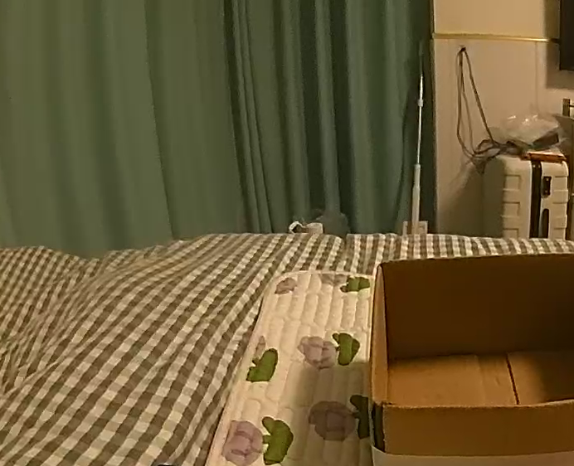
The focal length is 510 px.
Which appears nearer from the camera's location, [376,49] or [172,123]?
[172,123]

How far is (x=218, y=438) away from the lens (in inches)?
14.80

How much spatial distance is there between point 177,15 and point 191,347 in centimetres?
167.3

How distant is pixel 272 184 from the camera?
247.8cm

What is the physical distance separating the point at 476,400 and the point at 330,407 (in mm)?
130

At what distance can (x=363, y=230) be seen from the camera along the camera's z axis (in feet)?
7.909

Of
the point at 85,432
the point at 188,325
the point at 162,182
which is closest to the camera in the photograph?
the point at 85,432

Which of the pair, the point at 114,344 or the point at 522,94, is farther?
the point at 522,94

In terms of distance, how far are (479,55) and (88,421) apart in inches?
86.33

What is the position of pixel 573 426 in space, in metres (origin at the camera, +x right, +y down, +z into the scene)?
(0.172, 0.115, 0.258)

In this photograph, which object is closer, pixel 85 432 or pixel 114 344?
pixel 85 432

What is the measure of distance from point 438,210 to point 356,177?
41.0 centimetres

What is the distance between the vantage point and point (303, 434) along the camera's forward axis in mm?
393

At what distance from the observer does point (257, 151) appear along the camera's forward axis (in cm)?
242.2

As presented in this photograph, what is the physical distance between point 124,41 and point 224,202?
0.957 metres

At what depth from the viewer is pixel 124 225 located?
1.487 metres

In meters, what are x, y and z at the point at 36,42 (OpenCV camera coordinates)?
(-0.643, -0.490, 1.107)

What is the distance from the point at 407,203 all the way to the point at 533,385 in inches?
77.53

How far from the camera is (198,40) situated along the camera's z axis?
201.2 cm

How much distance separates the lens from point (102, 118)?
1404 millimetres

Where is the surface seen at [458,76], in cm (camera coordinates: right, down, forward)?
(72.3, -72.1, 212.0)

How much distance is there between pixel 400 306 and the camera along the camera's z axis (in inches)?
17.85

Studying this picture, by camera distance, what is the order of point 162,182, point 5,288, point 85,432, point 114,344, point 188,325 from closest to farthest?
point 85,432 → point 114,344 → point 188,325 → point 5,288 → point 162,182
